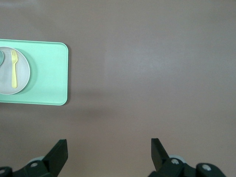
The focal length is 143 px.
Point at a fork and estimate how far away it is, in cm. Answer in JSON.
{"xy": [14, 67], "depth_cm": 60.2}
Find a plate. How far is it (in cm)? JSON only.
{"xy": [22, 75], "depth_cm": 60.6}
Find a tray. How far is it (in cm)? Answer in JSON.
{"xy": [48, 74], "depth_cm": 60.8}
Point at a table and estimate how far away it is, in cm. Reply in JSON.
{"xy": [108, 151], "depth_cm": 64.3}
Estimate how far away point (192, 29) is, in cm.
59.2
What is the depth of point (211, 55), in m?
0.602
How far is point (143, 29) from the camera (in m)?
0.593
